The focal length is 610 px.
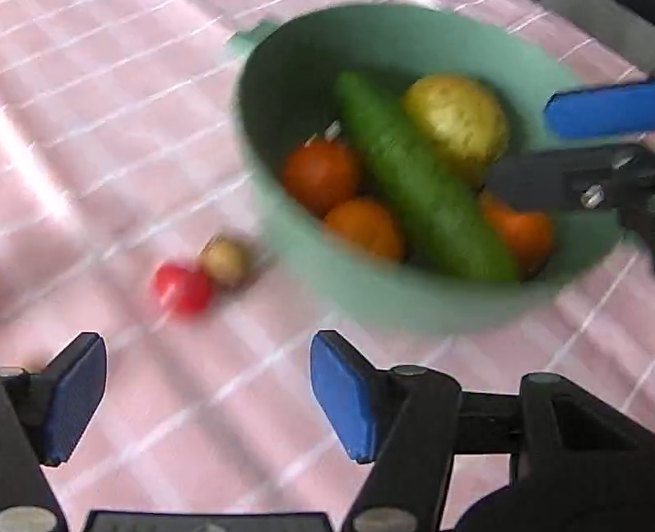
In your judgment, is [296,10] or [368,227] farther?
[296,10]

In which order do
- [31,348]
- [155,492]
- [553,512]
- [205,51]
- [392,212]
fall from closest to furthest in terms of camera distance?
[553,512], [155,492], [31,348], [392,212], [205,51]

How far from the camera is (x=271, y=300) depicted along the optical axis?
0.976ft

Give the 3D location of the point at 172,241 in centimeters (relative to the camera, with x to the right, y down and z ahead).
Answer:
(-7.9, -1.2, 30.8)

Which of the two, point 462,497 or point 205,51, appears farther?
point 205,51

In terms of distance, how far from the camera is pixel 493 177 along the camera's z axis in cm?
18.7

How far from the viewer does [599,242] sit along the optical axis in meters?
0.263

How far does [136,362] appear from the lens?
10.49 inches

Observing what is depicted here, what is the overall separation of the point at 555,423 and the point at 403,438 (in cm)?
2.3

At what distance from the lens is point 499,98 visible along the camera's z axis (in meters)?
0.347

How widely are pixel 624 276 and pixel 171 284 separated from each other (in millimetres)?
258

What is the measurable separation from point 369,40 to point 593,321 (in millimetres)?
201

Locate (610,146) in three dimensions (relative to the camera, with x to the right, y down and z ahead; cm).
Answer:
(7.8, -2.9, 15.2)

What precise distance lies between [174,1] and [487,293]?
0.359 meters

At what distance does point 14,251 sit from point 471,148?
243 mm

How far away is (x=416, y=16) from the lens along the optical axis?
331mm

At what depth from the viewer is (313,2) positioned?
46.1 centimetres

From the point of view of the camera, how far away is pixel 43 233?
29.7 cm

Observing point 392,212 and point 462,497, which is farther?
point 392,212

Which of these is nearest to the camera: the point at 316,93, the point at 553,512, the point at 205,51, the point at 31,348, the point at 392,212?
the point at 553,512

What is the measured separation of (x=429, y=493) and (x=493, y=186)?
0.436 feet

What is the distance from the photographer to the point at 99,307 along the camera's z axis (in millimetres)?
278

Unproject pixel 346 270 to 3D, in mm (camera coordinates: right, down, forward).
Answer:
(7, 2, 225)
